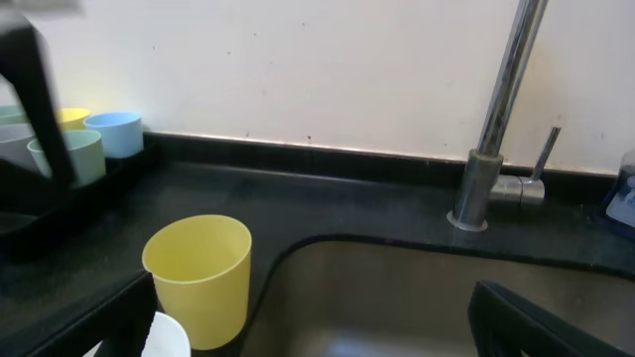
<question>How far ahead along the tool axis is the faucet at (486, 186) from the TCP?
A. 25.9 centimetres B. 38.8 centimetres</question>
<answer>A. 25.9 centimetres</answer>
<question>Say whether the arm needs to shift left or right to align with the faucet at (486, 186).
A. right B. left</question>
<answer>A. right</answer>
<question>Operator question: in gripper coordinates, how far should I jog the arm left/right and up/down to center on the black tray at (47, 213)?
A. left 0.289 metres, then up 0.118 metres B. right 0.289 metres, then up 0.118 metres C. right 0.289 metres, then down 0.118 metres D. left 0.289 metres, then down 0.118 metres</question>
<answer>D. left 0.289 metres, then down 0.118 metres</answer>
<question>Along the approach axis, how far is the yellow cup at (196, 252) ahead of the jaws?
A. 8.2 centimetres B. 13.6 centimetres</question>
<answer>B. 13.6 centimetres</answer>
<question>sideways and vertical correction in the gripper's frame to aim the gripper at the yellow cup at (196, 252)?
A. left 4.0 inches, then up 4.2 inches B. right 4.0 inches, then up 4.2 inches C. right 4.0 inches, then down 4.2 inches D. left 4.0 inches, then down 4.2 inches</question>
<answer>D. left 4.0 inches, then down 4.2 inches</answer>
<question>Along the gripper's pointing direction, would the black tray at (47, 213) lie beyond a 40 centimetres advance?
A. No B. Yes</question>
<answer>A. No</answer>
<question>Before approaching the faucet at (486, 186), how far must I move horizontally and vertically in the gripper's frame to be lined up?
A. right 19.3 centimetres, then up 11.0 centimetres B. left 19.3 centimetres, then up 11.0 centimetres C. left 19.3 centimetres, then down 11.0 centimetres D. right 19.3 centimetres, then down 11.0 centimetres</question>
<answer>D. right 19.3 centimetres, then down 11.0 centimetres</answer>
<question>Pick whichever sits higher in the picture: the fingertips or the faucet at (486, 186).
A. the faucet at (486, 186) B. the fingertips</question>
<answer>A. the faucet at (486, 186)</answer>
